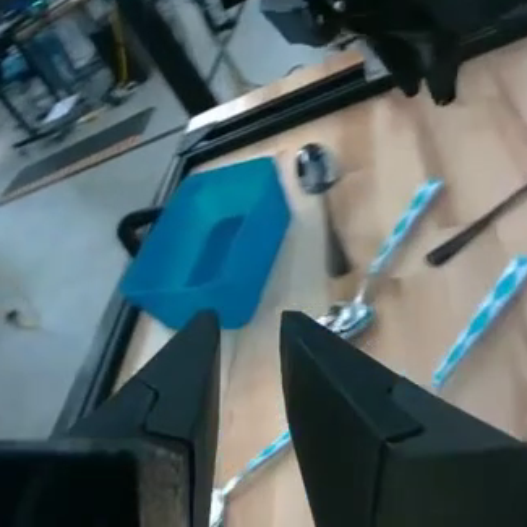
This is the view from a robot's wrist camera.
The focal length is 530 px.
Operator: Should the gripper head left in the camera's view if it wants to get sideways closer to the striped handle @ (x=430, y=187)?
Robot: no
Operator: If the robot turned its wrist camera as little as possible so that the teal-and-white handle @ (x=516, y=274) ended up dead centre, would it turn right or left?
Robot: right
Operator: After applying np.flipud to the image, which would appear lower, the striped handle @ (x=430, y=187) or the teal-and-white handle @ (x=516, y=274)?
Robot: the striped handle
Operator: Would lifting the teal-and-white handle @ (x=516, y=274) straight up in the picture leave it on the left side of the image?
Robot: no
